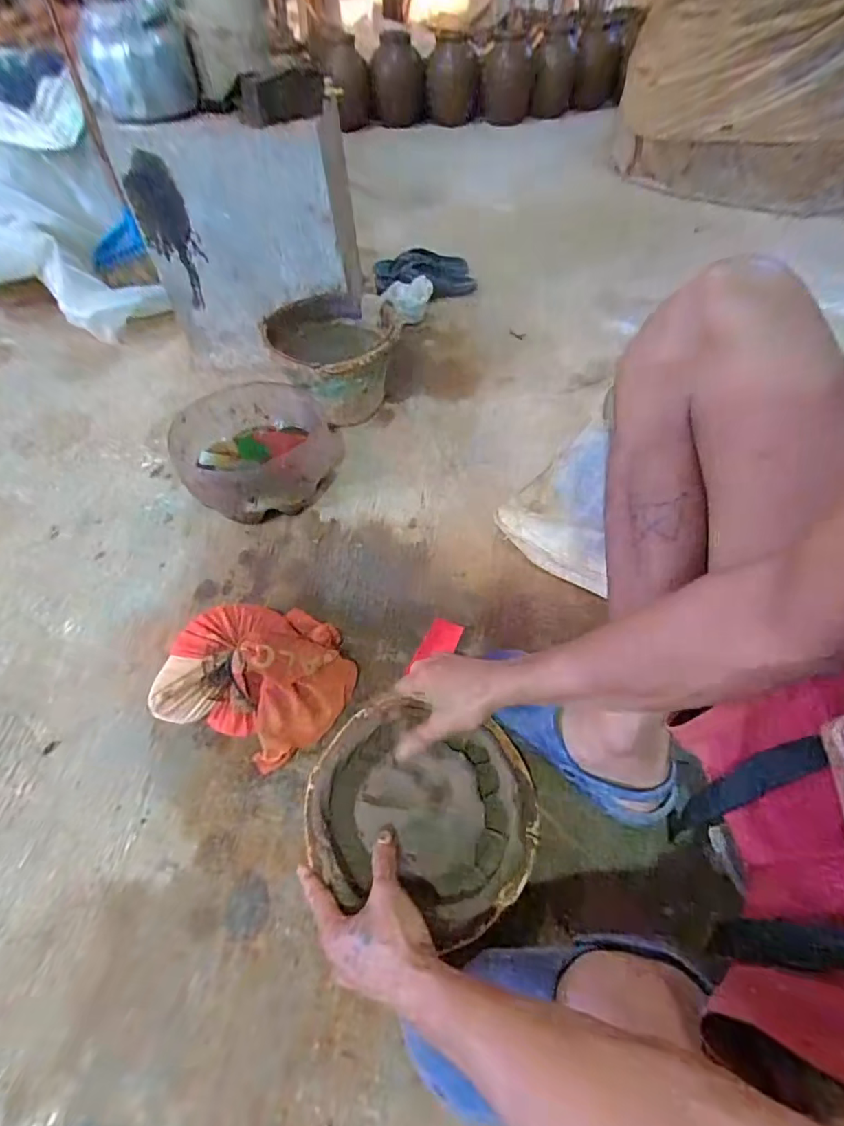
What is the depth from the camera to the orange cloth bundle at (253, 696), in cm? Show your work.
Edge pixels: (177, 636), (337, 720)
Actual size parallel to the image plane ≈ 22.5 cm
Apparent size = √((337 - 177)² + (720 - 636)²) = 181 px
Focal length ≈ 500 px
Distance = focal length · actual size / apparent size = 500 · 22.5 / 181 = 62.2 cm
